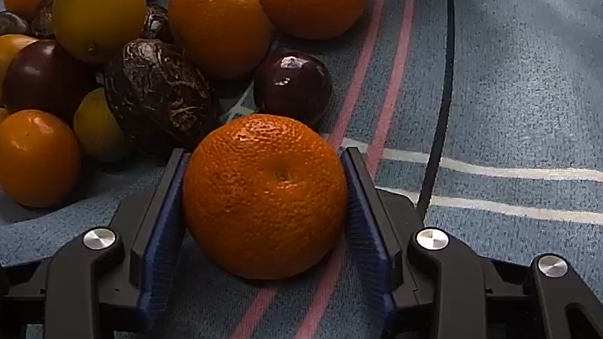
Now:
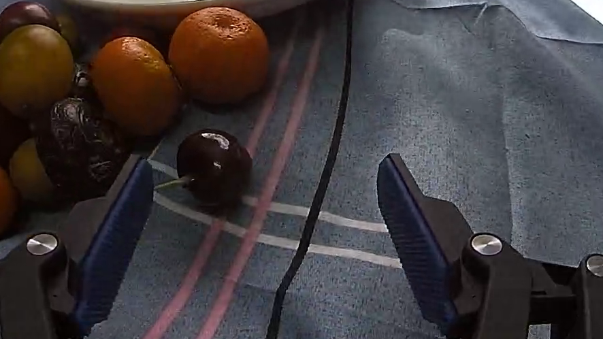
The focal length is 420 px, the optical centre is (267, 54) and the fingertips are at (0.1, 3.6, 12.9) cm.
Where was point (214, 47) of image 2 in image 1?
out of view
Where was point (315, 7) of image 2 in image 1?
out of view
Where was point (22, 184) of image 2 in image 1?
[88, 138]
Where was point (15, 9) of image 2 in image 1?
out of view
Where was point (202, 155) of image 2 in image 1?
[304, 94]
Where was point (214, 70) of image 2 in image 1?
[309, 1]
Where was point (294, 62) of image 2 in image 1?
out of view
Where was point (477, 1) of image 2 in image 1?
out of view
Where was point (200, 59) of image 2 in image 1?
out of view
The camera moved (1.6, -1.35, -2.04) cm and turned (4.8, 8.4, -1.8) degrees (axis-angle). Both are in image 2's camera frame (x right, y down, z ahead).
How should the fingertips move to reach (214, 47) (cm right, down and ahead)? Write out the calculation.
Match in image 1: out of view, so can't triangulate
Estimated depth: about 17.8 cm
Right of the camera = (x - centre x) * depth / focal length = (214 - 267) * 17.8 / 420 = -2.2 cm
Down from the camera = (y - centre y) * depth / focal length = (47 - 54) * 17.8 / 420 = -0.3 cm
Offset = (right, down, depth) - fingertips = (-2.2, -0.3, 17.8) - (0.1, 3.6, 12.9) = (-2.3, -3.9, 4.9) cm
Is that point where the fingertips would close? no
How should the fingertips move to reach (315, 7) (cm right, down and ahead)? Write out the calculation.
Match in image 1: out of view, so can't triangulate
Estimated depth: about 25.1 cm
Right of the camera = (x - centre x) * depth / focal length = (315 - 267) * 25.1 / 420 = 2.9 cm
Down from the camera = (y - centre y) * depth / focal length = (7 - 54) * 25.1 / 420 = -2.8 cm
Offset = (right, down, depth) - fingertips = (2.9, -2.8, 25.1) - (0.1, 3.6, 12.9) = (2.8, -6.4, 12.2) cm
Is that point where the fingertips would close? no
